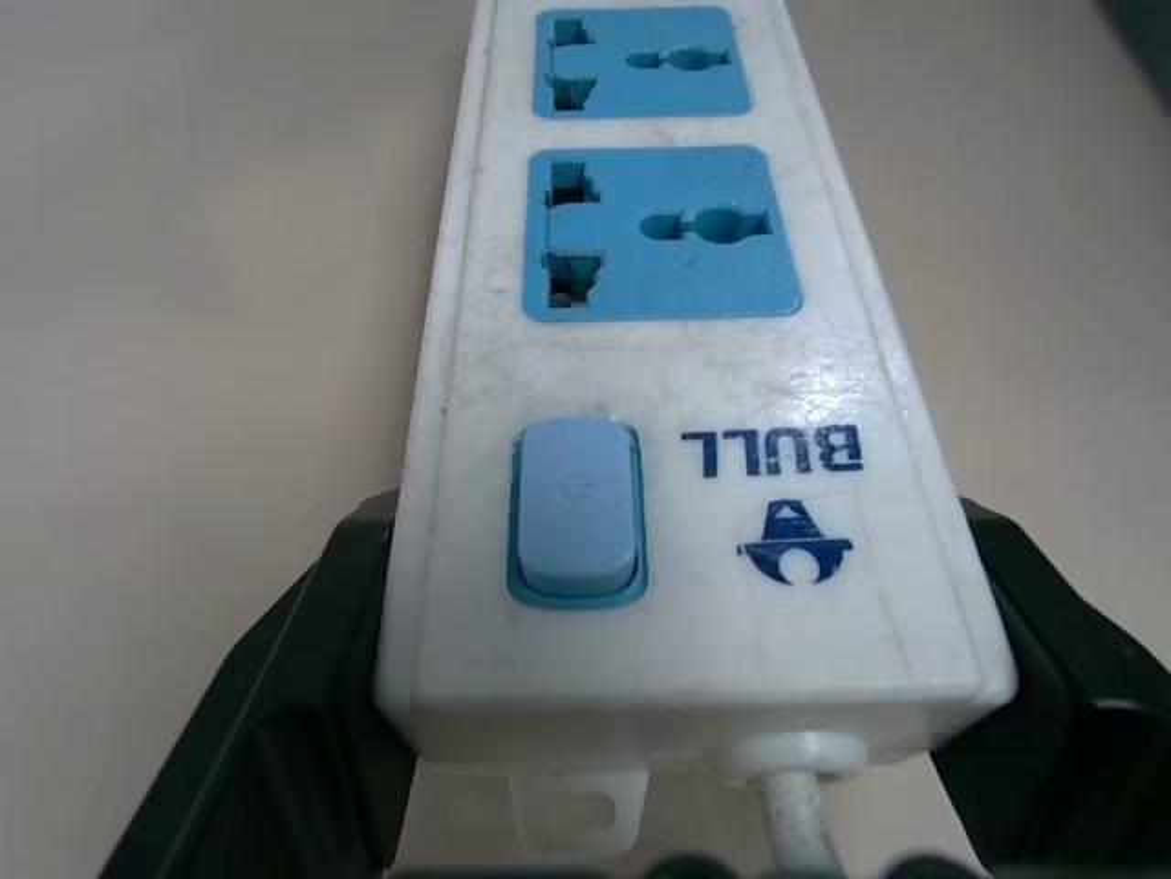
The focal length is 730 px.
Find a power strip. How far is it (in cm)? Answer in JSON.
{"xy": [685, 550], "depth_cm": 7.0}
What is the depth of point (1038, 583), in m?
0.069
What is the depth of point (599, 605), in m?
0.067
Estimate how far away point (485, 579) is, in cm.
6.8
